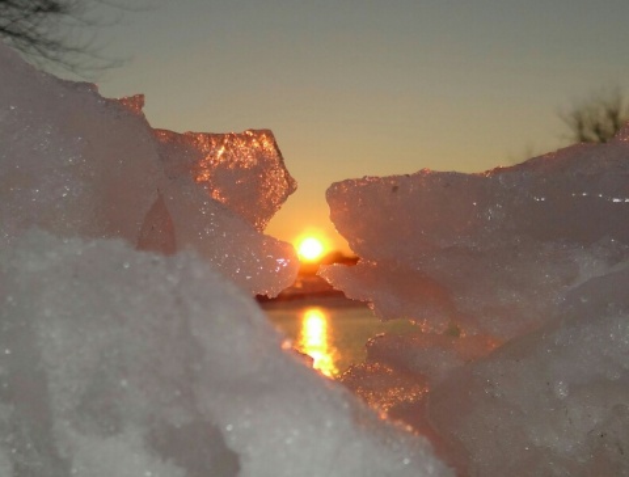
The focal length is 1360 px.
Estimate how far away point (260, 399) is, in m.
0.91
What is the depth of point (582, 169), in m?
1.08
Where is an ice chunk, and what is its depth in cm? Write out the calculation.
Location: (233, 169)
Edges: (156, 131), (287, 195)
Size in the image = √((287 − 156)² + (195 − 131)²) = 146 px
Actual size ≈ 12.0 cm
Distance from the camera = focal length × actual size / size in the image = 1360 × 12.0 / 146 = 111.8 cm
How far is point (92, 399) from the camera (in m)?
0.91
